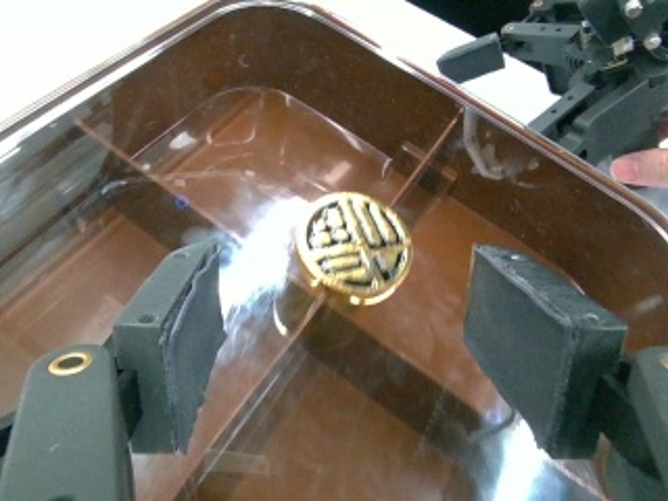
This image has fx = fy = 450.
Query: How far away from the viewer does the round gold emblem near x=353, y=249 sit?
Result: Its depth is about 121 mm.
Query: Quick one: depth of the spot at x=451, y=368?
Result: Approximately 211 mm.
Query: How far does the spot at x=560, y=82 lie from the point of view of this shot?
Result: The depth is 277 mm.
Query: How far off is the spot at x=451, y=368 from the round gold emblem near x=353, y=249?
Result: Straight line: 116 mm.
